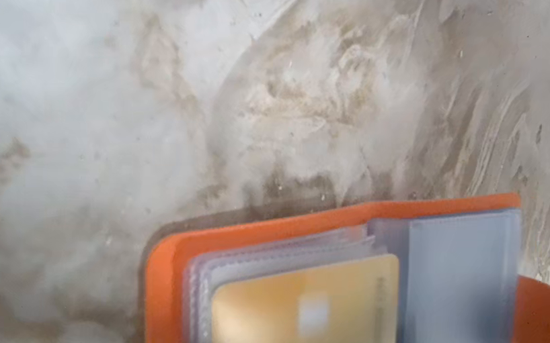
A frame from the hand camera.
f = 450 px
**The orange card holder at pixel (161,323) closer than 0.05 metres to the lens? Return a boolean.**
false

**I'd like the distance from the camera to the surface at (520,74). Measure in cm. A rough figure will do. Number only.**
22

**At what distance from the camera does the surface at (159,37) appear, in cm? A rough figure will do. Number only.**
9

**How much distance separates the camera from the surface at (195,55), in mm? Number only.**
96

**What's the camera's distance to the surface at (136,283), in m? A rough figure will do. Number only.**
0.09

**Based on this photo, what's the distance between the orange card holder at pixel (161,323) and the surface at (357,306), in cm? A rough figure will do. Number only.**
5

